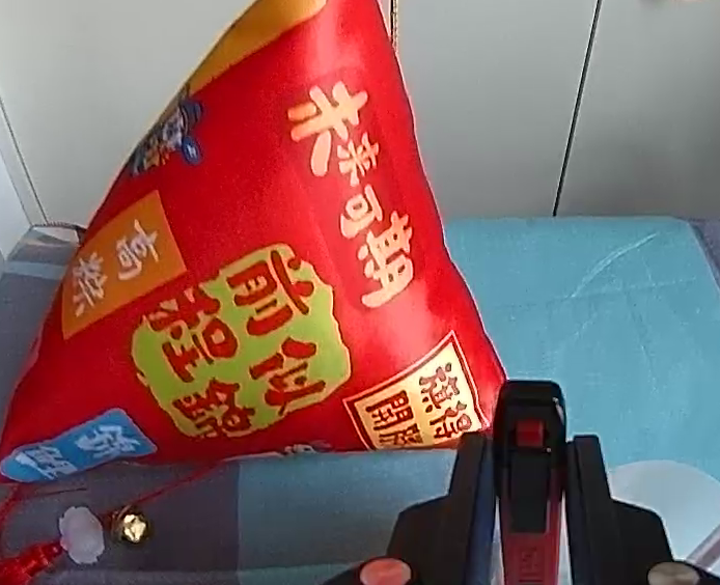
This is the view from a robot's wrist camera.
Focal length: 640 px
Depth estimate for pixel <123, 549>, please.
Around 235 millimeters.
Pixel <150, 42> and pixel <242, 293>: which one is nearer to the camera?
Pixel <242, 293>.
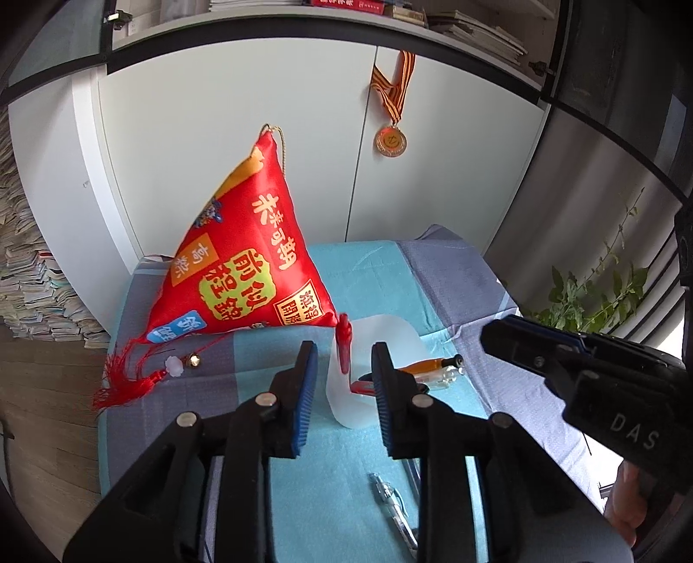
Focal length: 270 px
Depth estimate for pixel <214, 302>, please.
Around 199 millimeters.
Pixel <242, 312> and pixel <537, 334>: which one is nearer to the camera?
Pixel <537, 334>.
